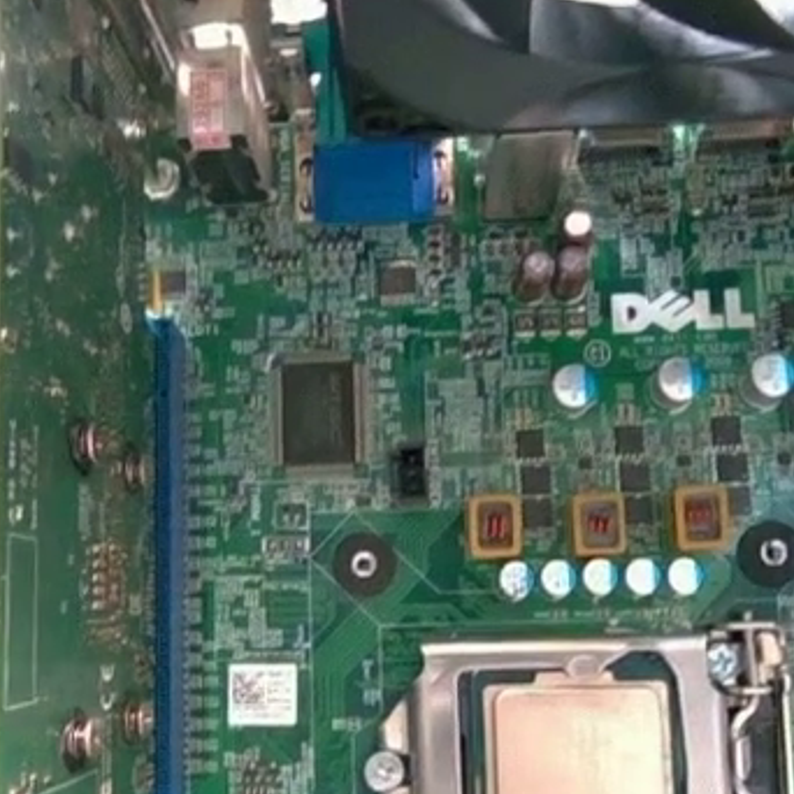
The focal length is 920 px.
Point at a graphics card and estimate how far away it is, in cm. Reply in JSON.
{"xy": [63, 614], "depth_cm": 12.3}
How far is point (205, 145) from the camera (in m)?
0.159
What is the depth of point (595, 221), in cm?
17.7
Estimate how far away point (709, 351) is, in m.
0.172
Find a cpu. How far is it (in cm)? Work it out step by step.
Pixel: (583, 764)
Edges: (488, 770), (672, 762)
Apparent span = sqrt((672 - 488)**2 + (770 - 762)**2) = 184 px
Real span ~ 3.2 cm
Depth = focal length * real span / apparent span = 920 * 3.2 / 184 = 16.0 cm
